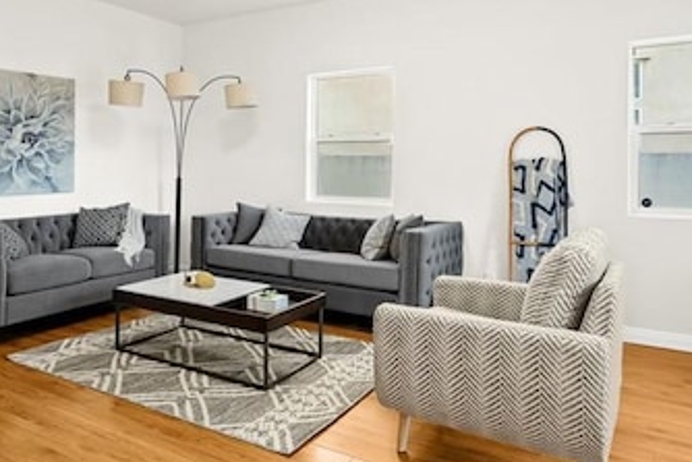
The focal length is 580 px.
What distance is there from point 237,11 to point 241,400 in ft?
13.4

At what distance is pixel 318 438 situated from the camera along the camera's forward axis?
272cm

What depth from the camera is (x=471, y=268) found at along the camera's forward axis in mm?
4713

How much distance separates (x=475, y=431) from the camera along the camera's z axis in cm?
237

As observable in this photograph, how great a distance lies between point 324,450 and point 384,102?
3.31 metres

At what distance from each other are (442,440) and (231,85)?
3800mm

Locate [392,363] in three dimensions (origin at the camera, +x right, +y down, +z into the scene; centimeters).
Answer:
(19, 54, 250)

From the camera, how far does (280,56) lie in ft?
18.3

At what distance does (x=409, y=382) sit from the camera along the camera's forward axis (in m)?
2.47

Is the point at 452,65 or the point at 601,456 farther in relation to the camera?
the point at 452,65

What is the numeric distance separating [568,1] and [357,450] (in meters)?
3.44

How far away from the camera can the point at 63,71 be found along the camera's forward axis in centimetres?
501

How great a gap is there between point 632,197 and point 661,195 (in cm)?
18

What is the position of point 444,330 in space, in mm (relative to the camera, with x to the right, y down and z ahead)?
(386, 381, 2356)

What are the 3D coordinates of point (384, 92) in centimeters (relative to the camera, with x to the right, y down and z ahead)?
(34, -126, 512)

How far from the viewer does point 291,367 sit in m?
3.54

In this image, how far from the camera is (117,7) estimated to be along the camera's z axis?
5.41m

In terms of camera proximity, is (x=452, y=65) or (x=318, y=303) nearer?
(x=318, y=303)

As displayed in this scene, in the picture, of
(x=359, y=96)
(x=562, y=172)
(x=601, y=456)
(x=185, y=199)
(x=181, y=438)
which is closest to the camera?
(x=601, y=456)

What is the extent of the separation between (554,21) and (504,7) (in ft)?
1.33

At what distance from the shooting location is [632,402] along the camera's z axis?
10.4ft

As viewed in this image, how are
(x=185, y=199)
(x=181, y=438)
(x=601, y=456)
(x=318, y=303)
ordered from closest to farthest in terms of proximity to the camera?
(x=601, y=456)
(x=181, y=438)
(x=318, y=303)
(x=185, y=199)

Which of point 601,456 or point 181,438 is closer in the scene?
point 601,456
